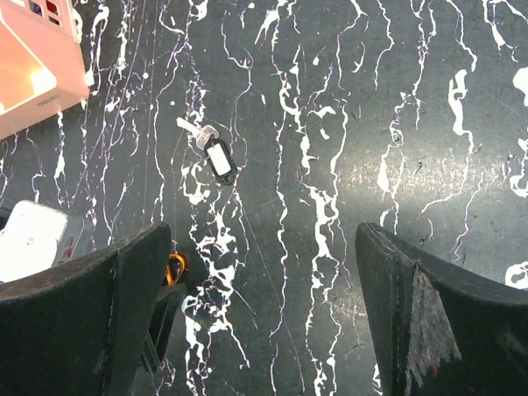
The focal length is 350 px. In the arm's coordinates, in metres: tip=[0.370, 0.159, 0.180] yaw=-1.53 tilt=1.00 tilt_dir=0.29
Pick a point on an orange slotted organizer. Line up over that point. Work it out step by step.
Orange slotted organizer: at (44, 54)
Spot straight below the gripper: (334, 220)
Gap right in the image ≈ -0.285 m
Gap up in the image ≈ 0.169 m
Image right, in the arm's axes = (cos(yaw), sin(yaw)) = (cos(-1.53), sin(-1.53)) = (0.041, -0.999)
Image up, in the arm's axes = (-sin(yaw), cos(yaw)) = (0.999, 0.041)
Move = gap right × image right + gap up × image up = -0.285 × (0.041, -0.999) + 0.169 × (0.999, 0.041) = (0.157, 0.292) m
Goal = tip + move = (0.370, 0.159) + (0.157, 0.292) = (0.527, 0.451) m
Distance to move = √(0.157² + 0.292²) = 0.332 m
Already lined up (within 0.02 m)? 0.332 ≥ 0.02, so no
